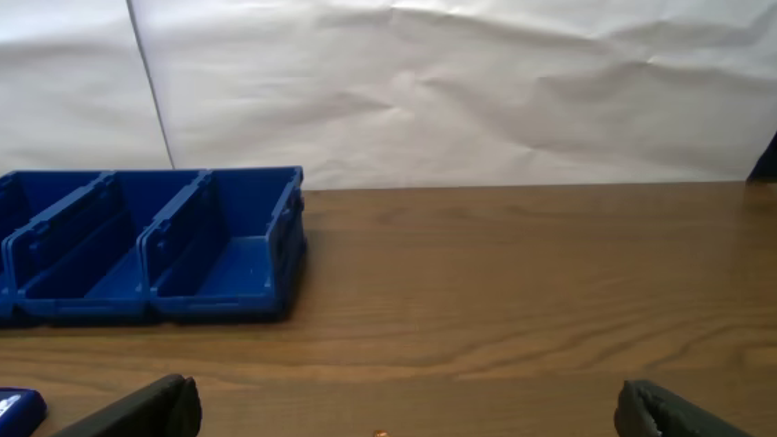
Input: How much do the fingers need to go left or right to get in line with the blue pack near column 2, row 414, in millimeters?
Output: left 248
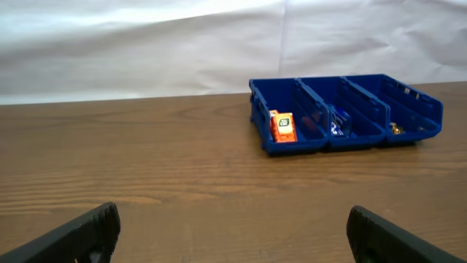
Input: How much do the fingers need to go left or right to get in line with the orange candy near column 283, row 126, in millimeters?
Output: right 74
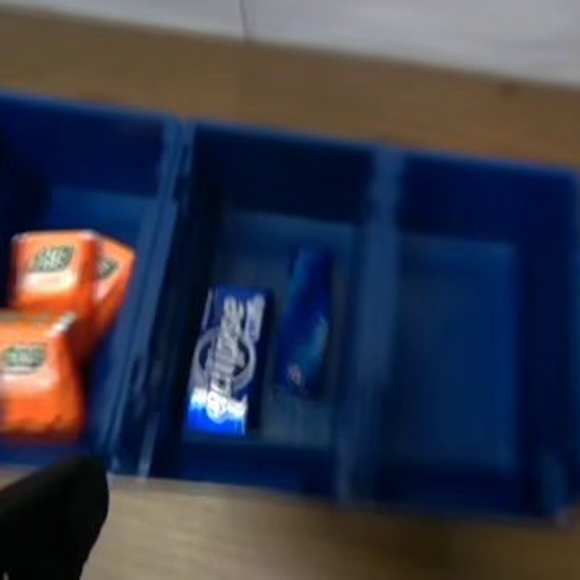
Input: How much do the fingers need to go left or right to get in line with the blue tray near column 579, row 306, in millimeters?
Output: right 98
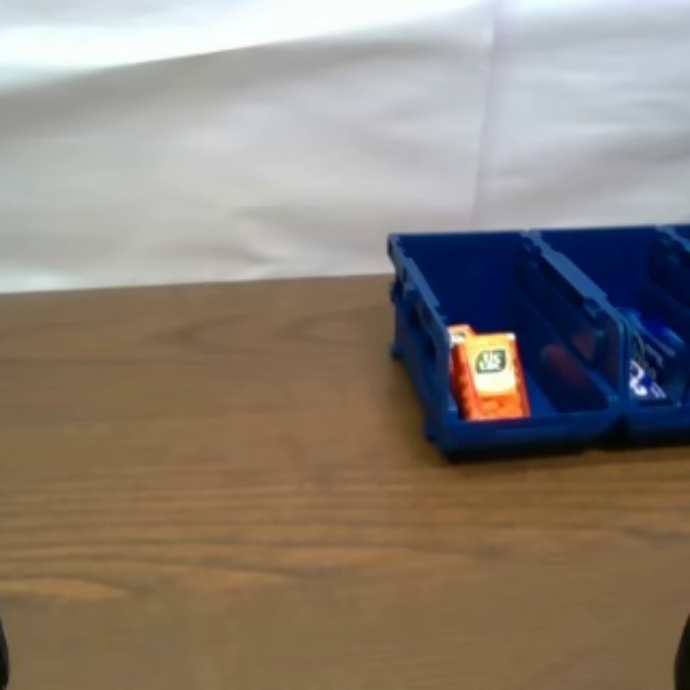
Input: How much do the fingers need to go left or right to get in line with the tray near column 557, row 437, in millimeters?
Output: right 110
